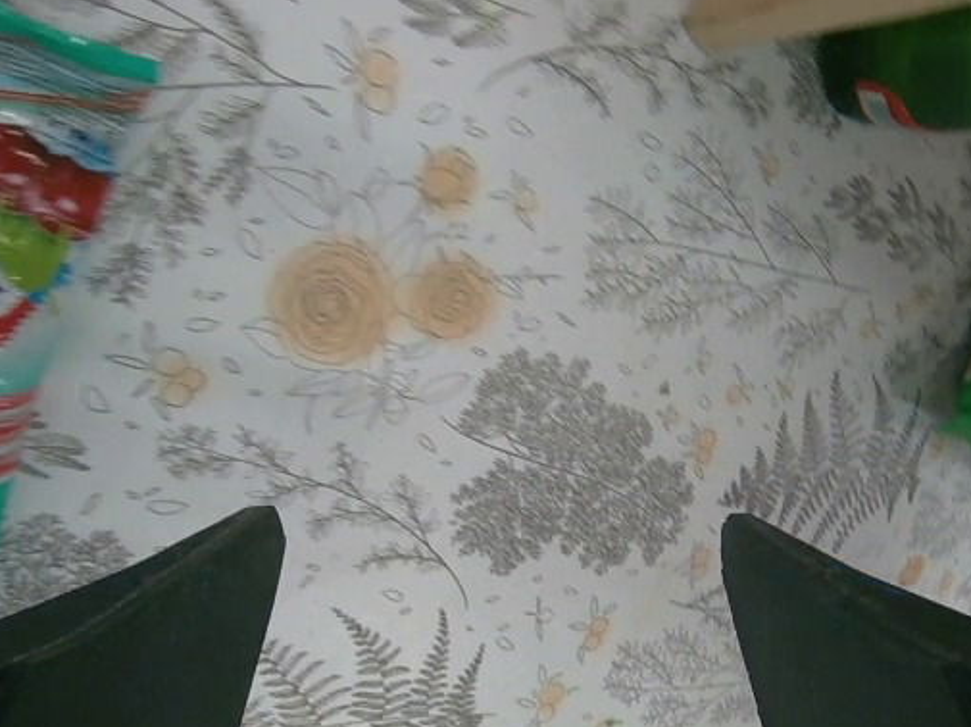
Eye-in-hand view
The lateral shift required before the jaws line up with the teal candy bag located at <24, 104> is 11 centimetres to the left.
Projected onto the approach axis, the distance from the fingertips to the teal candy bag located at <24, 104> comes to 8 centimetres.
